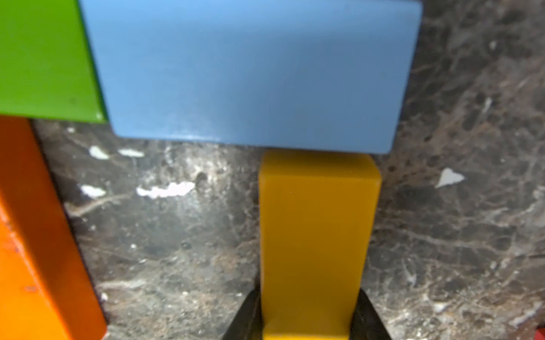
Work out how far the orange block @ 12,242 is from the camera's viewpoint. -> Close to 3.0 inches.
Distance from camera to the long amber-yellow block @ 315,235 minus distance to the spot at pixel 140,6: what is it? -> The gap is 0.8 inches.
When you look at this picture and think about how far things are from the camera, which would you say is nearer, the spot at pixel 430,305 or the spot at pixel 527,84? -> The spot at pixel 527,84, by the look of it.
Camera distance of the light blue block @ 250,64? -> 1.9 inches or so.
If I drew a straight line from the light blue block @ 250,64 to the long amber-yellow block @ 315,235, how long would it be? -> ~1.7 inches
